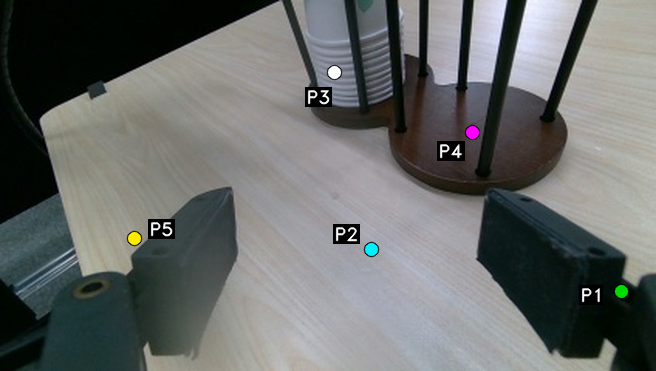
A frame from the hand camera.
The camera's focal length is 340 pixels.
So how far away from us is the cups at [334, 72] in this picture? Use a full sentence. In this image, the depth of the cups at [334, 72] is roughly 24.5 cm.
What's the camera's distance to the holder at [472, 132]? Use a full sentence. The holder at [472, 132] lies at roughly 21.6 cm from the camera.
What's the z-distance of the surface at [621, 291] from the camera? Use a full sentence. In camera coordinates, the surface at [621, 291] has a depth of 6.3 cm.
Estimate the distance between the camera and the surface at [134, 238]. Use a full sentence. Seen from the camera, the surface at [134, 238] lies at a depth of 22.5 cm.
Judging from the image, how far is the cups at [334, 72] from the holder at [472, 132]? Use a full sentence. The distance of the cups at [334, 72] from the holder at [472, 132] is about 10.4 cm.
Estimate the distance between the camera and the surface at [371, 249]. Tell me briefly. The surface at [371, 249] is at a depth of 18.2 cm.
